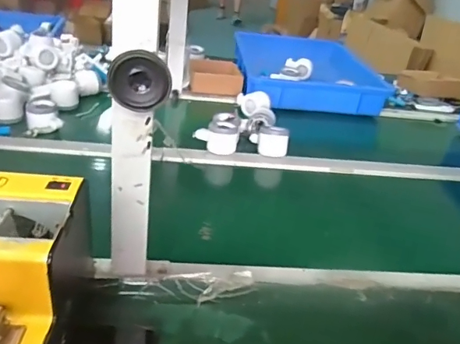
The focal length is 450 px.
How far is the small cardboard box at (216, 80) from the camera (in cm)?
122.9
